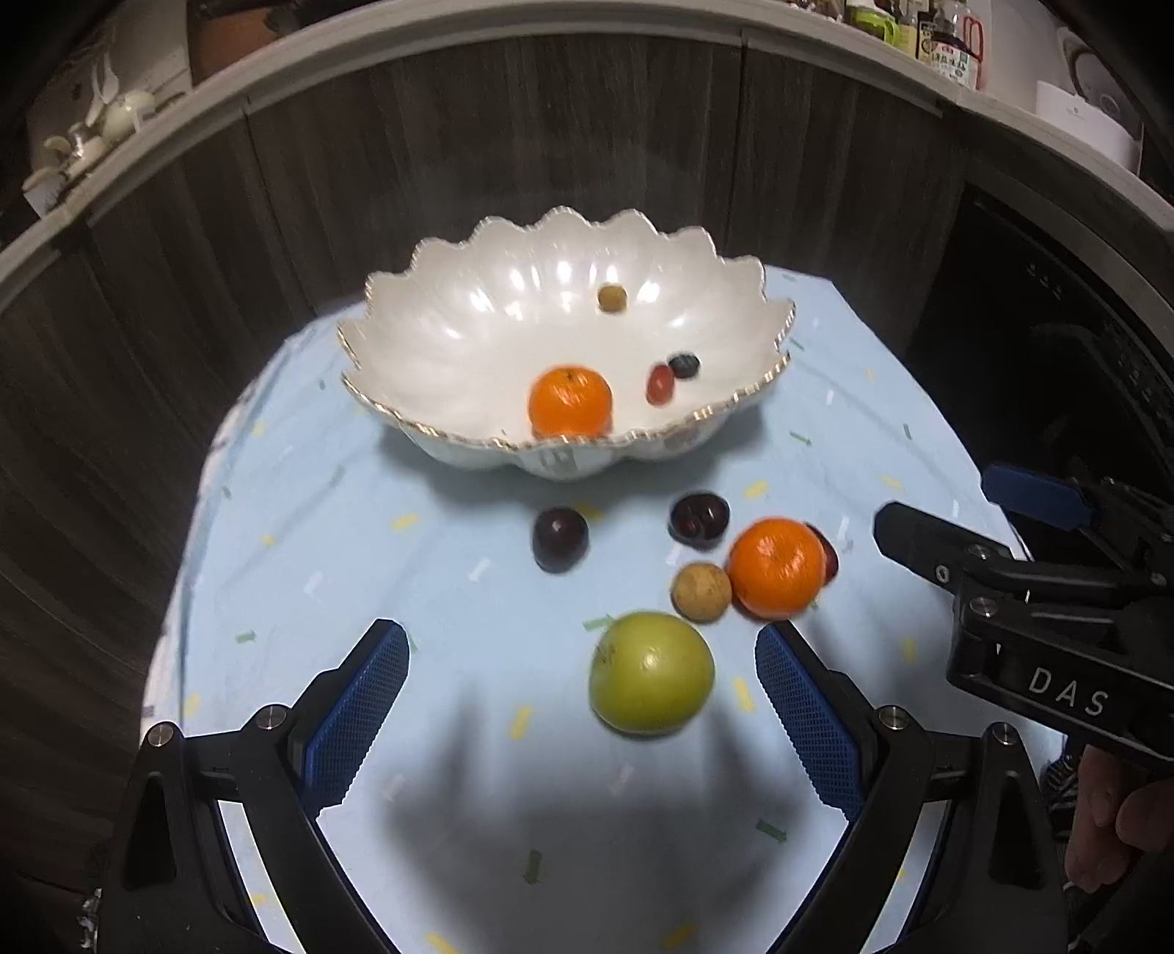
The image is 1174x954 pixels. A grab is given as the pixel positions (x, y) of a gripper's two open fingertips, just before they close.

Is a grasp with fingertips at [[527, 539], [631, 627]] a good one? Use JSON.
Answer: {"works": false, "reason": "finger_hits_object"}

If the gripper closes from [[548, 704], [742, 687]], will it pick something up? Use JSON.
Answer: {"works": true}

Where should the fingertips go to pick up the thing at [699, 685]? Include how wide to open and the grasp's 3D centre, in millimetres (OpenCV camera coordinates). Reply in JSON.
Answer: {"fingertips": [[572, 645], [725, 714]], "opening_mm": 70, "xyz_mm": [27, 74, 170]}

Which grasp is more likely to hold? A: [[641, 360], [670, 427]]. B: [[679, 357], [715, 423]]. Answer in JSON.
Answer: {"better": "A", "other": "misses"}

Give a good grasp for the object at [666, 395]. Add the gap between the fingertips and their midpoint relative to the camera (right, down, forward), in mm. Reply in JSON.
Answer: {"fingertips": [[630, 386], [693, 395]], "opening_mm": 40, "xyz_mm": [51, -69, 279]}

